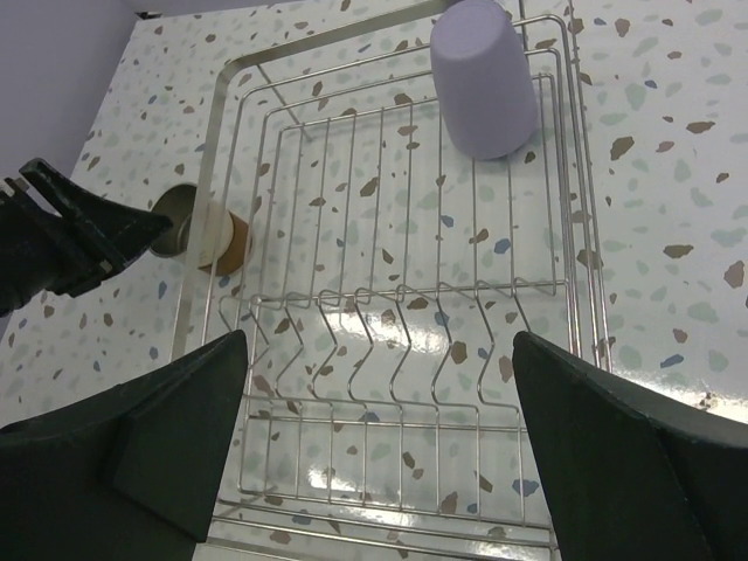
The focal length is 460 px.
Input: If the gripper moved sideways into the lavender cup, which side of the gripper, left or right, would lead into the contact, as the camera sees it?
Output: right
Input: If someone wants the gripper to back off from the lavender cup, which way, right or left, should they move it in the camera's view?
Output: left
